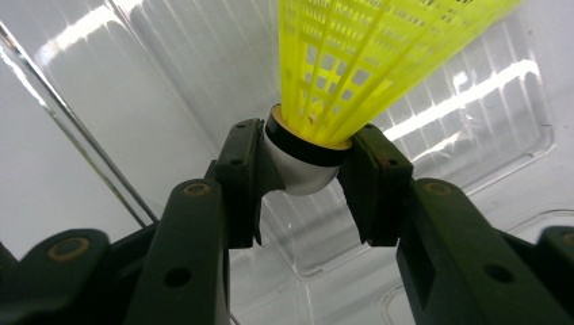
The point at column 390, row 65 or the point at column 188, row 15, farther from camera?

point at column 188, row 15

From the camera's viewpoint, is the point at column 310, row 100 closer in than the point at column 182, row 283?

No

What distance separates the yellow plastic shuttlecock at column 359, row 61 from the camera in cm? A rough figure will do.

7

How far away does the point at column 187, row 153 sit from the point where this was shot in cm? A rough figure will do.

14

The point at column 469, row 172 nearer to the lens than the point at column 412, row 69?

No

how far between the point at column 188, row 15 and the point at column 412, row 69
Give it in cm. A rough figure will do.

10

